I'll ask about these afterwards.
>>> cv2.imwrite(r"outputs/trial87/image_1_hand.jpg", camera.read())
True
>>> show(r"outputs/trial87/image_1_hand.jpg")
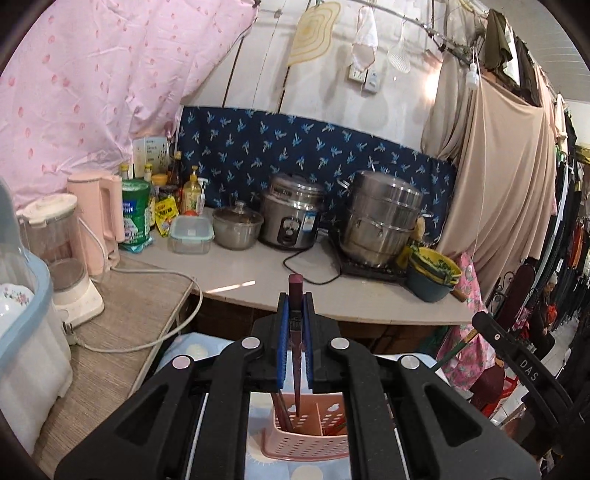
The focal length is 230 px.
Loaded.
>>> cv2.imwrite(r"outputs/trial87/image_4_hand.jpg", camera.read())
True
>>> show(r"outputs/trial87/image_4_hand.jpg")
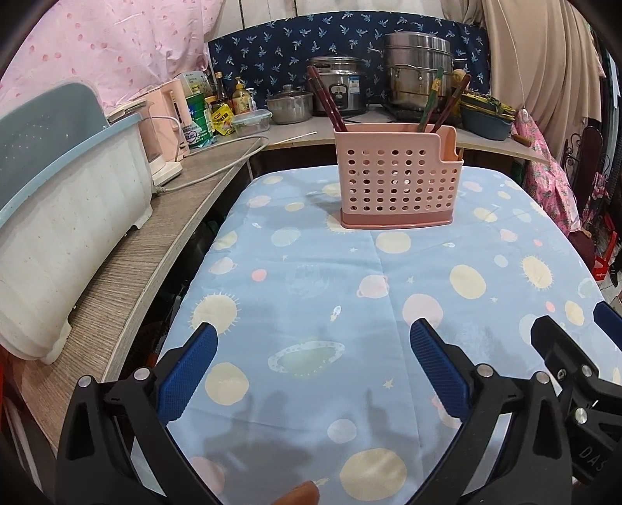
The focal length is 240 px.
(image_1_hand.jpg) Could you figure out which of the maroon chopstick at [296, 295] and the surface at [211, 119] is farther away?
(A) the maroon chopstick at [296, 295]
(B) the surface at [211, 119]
(B) the surface at [211, 119]
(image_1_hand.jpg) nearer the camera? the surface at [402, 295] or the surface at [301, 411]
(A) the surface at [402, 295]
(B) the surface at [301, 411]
(B) the surface at [301, 411]
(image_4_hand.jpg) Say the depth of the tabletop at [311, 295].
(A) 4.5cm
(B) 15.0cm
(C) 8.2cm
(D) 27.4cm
(D) 27.4cm
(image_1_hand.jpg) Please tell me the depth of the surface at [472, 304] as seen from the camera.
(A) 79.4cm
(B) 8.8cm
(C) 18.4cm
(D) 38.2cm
(A) 79.4cm
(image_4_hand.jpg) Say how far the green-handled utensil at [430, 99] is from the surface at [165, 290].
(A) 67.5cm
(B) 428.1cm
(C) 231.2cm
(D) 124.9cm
(A) 67.5cm
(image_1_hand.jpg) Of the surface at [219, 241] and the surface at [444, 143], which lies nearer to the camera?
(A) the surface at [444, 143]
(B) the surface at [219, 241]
(B) the surface at [219, 241]
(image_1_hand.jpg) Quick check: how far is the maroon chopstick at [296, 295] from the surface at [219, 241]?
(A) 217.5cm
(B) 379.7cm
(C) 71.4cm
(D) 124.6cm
(C) 71.4cm
